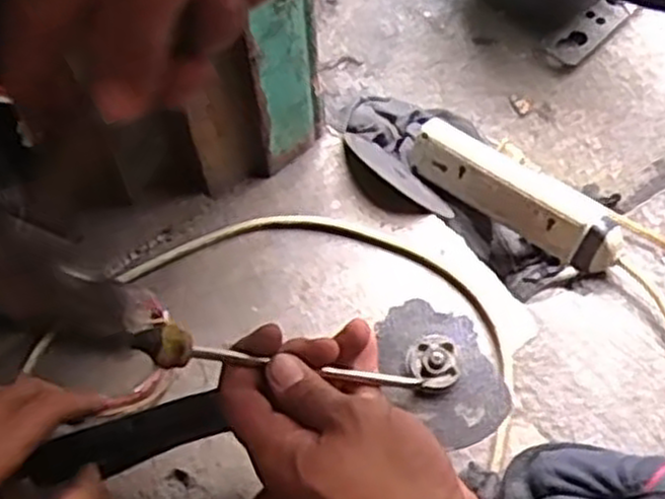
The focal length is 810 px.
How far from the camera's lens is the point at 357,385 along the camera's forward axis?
420 mm

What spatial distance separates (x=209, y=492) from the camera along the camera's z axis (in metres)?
0.502

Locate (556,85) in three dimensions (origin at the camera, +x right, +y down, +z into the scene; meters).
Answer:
(0.208, -0.153, 0.757)

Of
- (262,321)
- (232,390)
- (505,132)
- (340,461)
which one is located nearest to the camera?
(340,461)

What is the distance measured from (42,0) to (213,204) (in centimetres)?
34.1

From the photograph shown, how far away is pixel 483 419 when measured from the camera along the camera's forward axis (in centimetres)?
43.2

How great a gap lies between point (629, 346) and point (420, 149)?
21.7cm

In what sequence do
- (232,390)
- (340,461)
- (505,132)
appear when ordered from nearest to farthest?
(340,461) < (232,390) < (505,132)

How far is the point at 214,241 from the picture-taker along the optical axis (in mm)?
583

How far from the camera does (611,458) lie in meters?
0.456

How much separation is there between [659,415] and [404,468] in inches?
10.12

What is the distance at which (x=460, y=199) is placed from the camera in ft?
2.138

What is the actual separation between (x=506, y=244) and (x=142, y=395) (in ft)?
1.022

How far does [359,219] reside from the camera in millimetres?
589

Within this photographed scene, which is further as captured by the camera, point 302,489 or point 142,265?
point 142,265

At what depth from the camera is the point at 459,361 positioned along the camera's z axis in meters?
0.441

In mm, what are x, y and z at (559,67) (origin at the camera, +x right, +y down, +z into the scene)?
(213, -171, 765)

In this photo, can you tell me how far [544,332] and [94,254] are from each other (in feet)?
1.028

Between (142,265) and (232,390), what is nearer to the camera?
(232,390)

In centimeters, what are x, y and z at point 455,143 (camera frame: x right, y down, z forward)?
(9.7, -8.3, 63.7)

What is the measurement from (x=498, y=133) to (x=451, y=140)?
0.118 m

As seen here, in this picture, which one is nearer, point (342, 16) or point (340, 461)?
point (340, 461)

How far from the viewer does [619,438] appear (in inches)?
20.04
